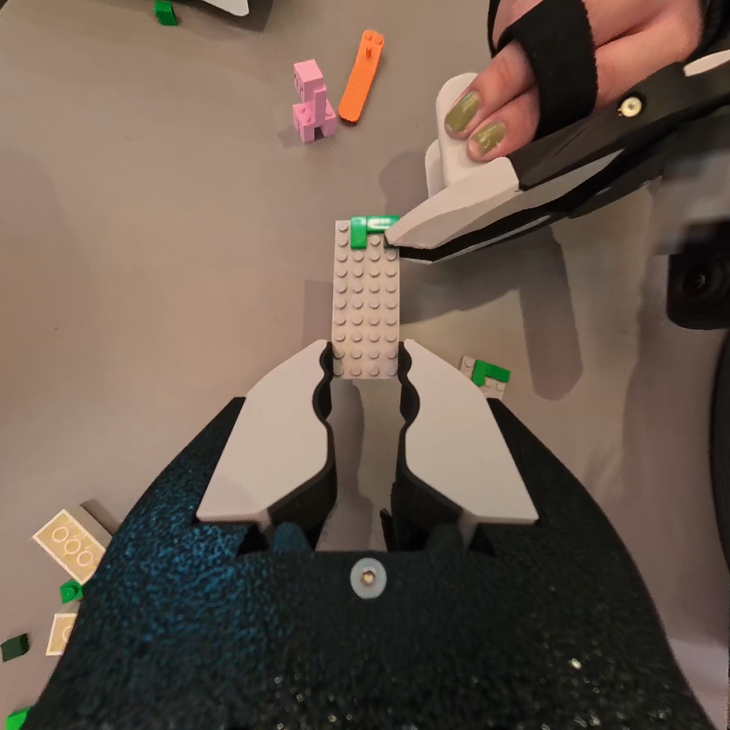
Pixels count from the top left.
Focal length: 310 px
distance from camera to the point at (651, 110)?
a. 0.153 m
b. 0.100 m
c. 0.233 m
b.
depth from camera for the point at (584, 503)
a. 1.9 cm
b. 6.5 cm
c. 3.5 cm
b.
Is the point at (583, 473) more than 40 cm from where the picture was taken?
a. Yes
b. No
b.
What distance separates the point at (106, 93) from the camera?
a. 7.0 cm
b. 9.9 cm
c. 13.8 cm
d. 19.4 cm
d.
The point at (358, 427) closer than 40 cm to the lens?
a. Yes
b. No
a.
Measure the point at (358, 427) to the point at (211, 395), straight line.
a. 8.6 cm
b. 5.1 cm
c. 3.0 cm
a.
